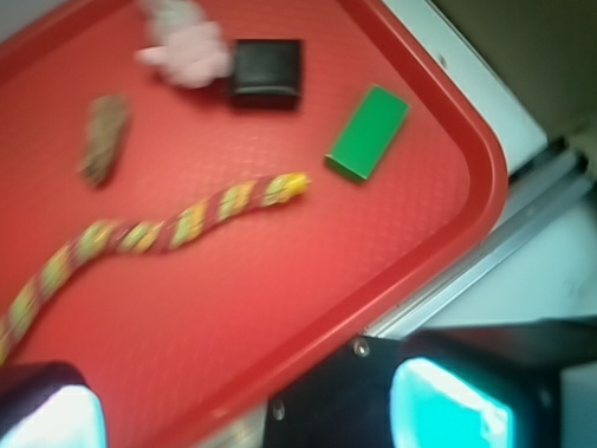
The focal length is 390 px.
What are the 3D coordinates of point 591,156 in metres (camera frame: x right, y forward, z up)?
(0.210, 0.284, 0.048)

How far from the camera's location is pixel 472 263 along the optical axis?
26.8 cm

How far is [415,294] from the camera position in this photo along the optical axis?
25.7 cm

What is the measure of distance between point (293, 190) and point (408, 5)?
0.180 metres

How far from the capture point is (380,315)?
0.240m

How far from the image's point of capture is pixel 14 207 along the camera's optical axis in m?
0.244

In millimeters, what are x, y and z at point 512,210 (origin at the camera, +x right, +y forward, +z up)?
(148, 280, 9)

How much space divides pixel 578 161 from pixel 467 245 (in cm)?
12.1

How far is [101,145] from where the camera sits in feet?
0.808

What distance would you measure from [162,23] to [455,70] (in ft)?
0.708

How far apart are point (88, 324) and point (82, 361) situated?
0.024 meters

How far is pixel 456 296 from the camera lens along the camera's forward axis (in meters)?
0.264

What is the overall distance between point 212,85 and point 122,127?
0.227ft

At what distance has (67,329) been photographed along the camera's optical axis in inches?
9.25

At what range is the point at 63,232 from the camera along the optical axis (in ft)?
0.805

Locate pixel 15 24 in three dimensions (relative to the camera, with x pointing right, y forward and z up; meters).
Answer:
(-0.208, 0.256, 0.150)

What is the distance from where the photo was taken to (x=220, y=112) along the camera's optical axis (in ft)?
0.880

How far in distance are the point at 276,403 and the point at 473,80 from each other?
268mm
